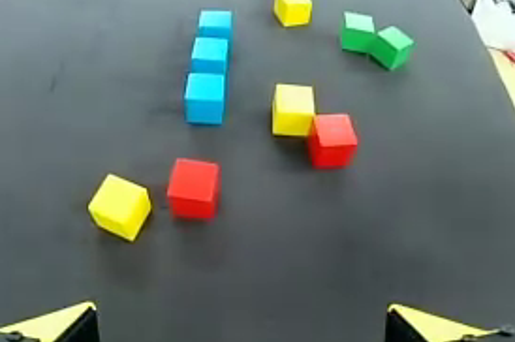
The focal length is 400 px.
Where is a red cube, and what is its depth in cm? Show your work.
Position in the image: (194, 177)
Edges: (190, 216), (195, 160)
Apparent size = sqrt((195 - 190)^2 + (216 - 160)^2) = 56 px
Physical size: about 3.9 cm
Distance from the camera = focal length * physical size / apparent size = 400 * 3.9 / 56 = 27.9 cm
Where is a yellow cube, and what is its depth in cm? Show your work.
Position in the image: (119, 205)
Edges: (109, 229), (132, 182)
Apparent size = sqrt((132 - 109)^2 + (229 - 182)^2) = 52 px
Physical size: about 3.6 cm
Distance from the camera = focal length * physical size / apparent size = 400 * 3.6 / 52 = 27.7 cm
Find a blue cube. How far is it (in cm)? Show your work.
Position in the image: (207, 87)
Edges: (204, 74), (204, 124)
Apparent size = 124 - 74 = 50 px
Physical size: about 4.2 cm
Distance from the camera = focal length * physical size / apparent size = 400 * 4.2 / 50 = 33.6 cm
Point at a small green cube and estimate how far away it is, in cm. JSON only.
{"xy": [391, 49], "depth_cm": 36.6}
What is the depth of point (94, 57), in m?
0.373
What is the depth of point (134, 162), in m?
0.308
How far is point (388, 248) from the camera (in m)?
0.279
